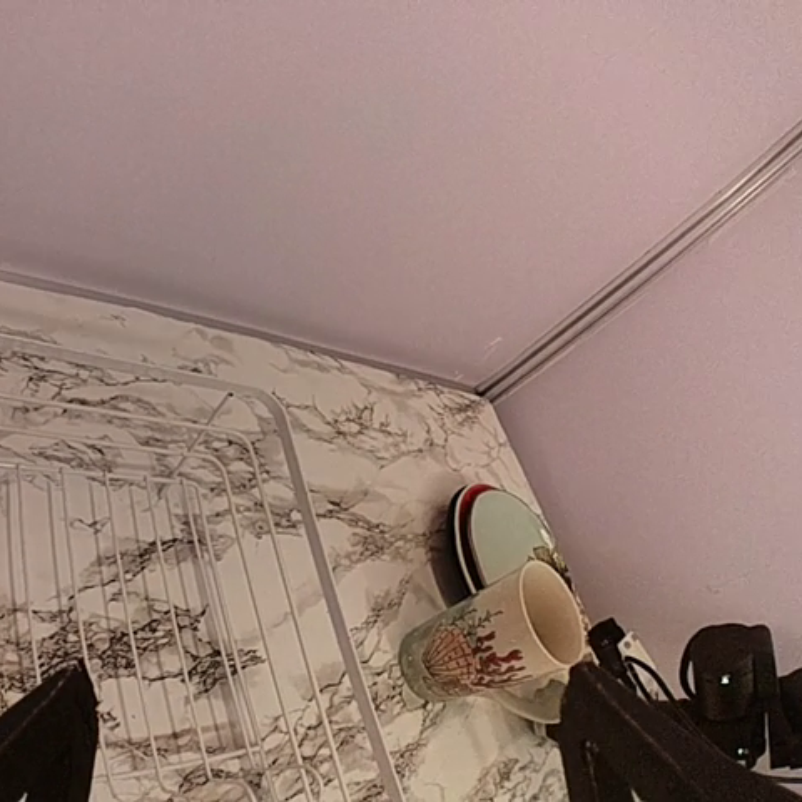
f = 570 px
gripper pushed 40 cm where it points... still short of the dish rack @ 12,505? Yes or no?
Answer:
no
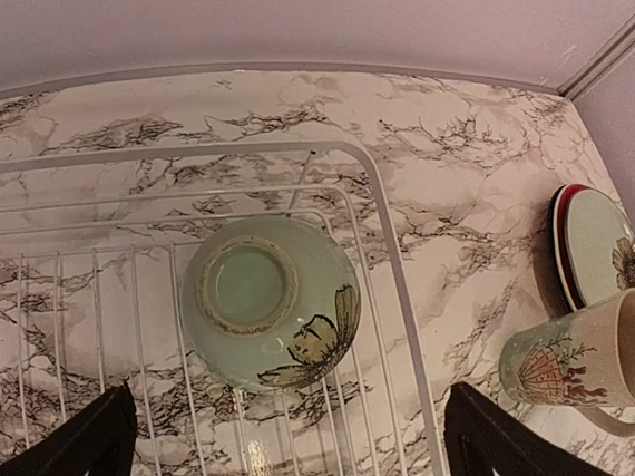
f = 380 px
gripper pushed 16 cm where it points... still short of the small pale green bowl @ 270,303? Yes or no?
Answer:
no
